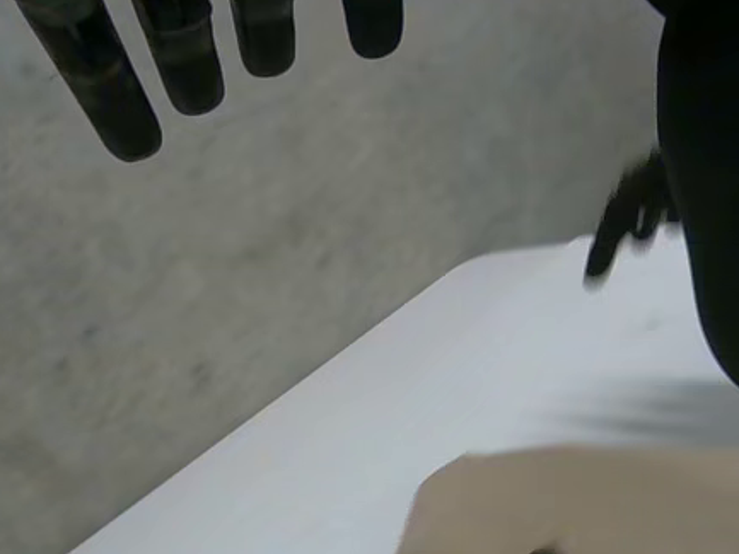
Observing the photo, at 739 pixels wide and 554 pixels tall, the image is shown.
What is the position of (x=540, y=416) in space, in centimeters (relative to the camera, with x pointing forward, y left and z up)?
(48.2, -12.5, -10.3)

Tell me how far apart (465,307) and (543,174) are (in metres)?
0.44

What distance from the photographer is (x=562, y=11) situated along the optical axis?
46.78 inches

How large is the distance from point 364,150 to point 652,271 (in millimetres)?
399

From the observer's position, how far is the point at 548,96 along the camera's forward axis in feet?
3.76

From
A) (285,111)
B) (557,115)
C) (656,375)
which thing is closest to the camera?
(656,375)

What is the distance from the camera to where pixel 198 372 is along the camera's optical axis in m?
0.70

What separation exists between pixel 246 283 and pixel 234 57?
0.25 meters

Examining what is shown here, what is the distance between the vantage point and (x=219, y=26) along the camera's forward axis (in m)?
0.75

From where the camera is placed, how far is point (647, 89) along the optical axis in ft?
4.51

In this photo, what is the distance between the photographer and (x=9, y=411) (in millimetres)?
589

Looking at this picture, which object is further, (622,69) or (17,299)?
(622,69)

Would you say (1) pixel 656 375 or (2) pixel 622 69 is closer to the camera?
(1) pixel 656 375

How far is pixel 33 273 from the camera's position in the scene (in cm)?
61.2

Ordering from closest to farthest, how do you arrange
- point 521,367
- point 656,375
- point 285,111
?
1. point 656,375
2. point 521,367
3. point 285,111

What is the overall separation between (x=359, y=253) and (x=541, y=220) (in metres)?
0.40

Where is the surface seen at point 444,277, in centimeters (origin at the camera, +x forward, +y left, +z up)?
(93.8, -10.6, -0.1)

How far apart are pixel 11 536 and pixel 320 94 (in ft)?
1.89

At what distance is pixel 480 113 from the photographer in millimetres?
1027

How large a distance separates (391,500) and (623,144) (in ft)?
3.44

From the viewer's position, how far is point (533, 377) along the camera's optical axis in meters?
0.54

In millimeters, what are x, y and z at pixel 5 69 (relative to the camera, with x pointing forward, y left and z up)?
(613, 323, 185)
